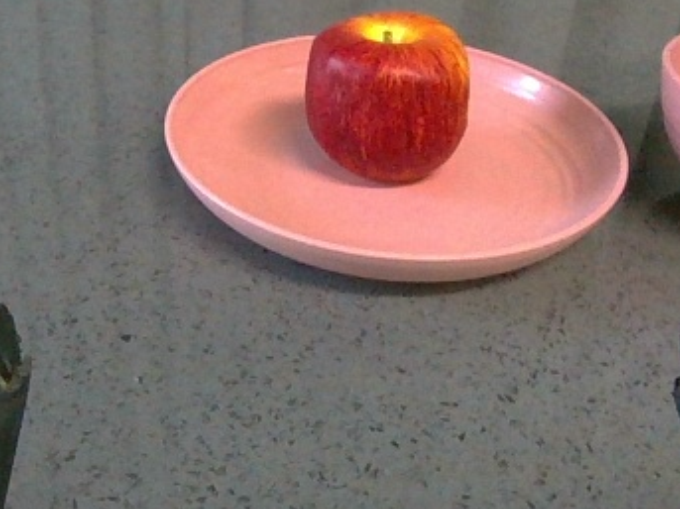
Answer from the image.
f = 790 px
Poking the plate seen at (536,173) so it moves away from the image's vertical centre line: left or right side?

Left.

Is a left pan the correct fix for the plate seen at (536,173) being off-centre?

No.

